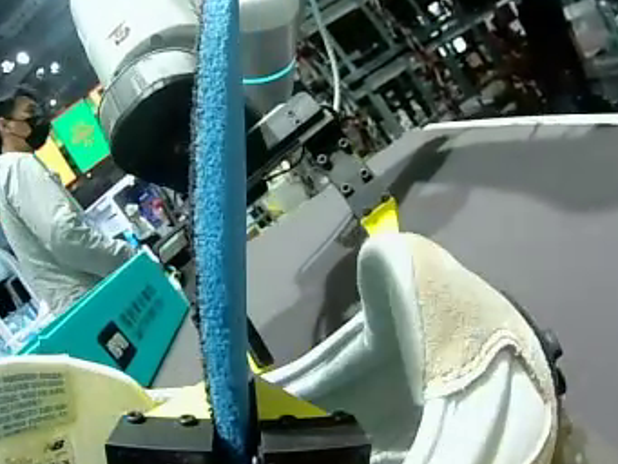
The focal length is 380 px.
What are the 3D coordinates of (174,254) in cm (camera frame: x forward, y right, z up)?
(22.7, -8.3, -1.4)

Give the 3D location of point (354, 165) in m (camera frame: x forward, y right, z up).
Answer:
(0.195, 0.024, 0.034)

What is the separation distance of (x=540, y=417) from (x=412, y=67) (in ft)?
8.05

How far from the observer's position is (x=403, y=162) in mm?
699

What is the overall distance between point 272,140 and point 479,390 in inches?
6.28

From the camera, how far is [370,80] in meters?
2.18

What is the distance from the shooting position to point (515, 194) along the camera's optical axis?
1.056 feet

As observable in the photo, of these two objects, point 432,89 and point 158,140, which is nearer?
point 158,140

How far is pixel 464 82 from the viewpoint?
240.6cm

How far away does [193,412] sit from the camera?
85 millimetres

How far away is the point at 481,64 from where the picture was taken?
8.008ft

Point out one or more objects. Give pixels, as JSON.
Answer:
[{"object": "label", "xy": [29, 421]}]

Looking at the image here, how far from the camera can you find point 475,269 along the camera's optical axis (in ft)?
0.88

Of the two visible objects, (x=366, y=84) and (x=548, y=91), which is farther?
(x=548, y=91)

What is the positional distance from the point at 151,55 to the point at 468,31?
2805 millimetres

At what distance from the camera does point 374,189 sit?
187 mm

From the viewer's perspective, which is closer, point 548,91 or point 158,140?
point 158,140

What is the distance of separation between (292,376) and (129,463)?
7.8cm
